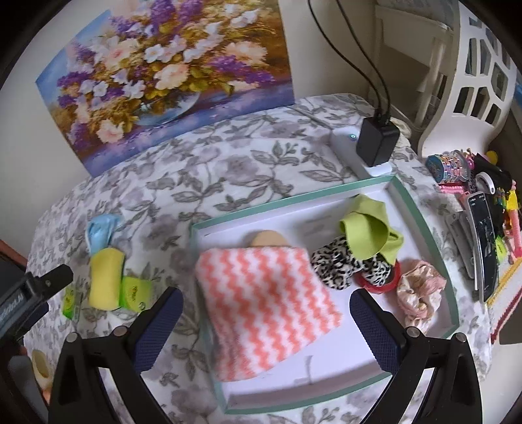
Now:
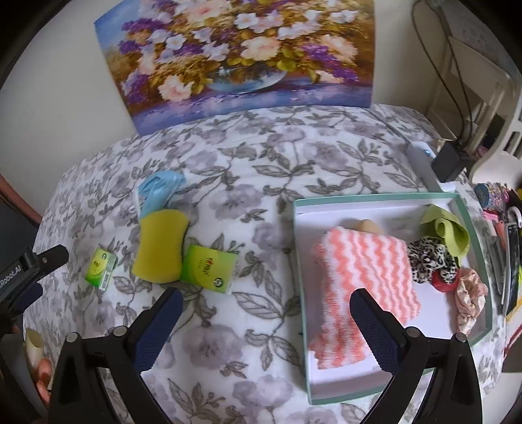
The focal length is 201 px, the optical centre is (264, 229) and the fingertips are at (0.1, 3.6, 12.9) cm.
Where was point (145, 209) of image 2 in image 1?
[92, 250]
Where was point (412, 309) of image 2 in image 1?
[324, 322]
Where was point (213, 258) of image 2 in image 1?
[137, 285]
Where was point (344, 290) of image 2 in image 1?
[220, 310]
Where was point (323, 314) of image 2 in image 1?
[215, 332]
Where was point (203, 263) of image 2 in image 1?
[130, 291]
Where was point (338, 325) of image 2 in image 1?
[228, 342]
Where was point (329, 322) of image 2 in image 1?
[221, 338]
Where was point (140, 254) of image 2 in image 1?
[91, 289]
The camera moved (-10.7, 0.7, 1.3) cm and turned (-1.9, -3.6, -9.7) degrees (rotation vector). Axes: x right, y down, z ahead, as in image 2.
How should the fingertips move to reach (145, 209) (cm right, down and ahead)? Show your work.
In image 1: (92, 250)
Lens distortion: too large to triangulate
Depth by eye ≈ 25.8 cm
Right of the camera ≈ -17.6 cm
Down from the camera ≈ -2.9 cm
From the fingertips = (right, down, depth) - fingertips = (-17.6, -2.9, 25.8) - (0.1, 3.6, 12.9) = (-17.7, -6.5, 12.9) cm
Between the fingers? no
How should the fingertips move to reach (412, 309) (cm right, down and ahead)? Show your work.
In image 1: (324, 322)
Lens distortion: too large to triangulate
Depth by eye ≈ 16.2 cm
Right of the camera ≈ 16.1 cm
Down from the camera ≈ 8.7 cm
From the fingertips = (right, down, depth) - fingertips = (16.1, 8.7, 16.2) - (0.1, 3.6, 12.9) = (16.0, 5.1, 3.3) cm
Between the fingers? no
